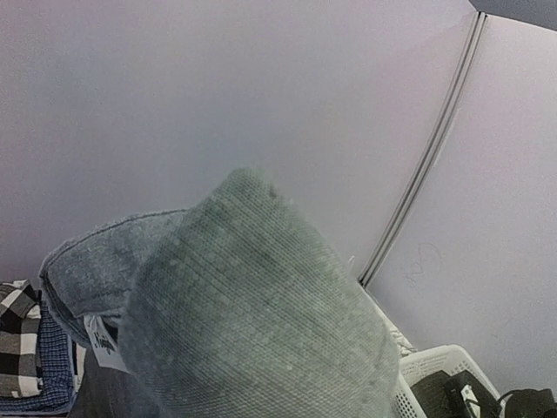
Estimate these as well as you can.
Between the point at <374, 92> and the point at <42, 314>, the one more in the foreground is the point at <42, 314>.
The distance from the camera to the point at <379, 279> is 93.4 cm.
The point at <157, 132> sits 44.9 cm from the camera.
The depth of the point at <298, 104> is 53.3 cm.
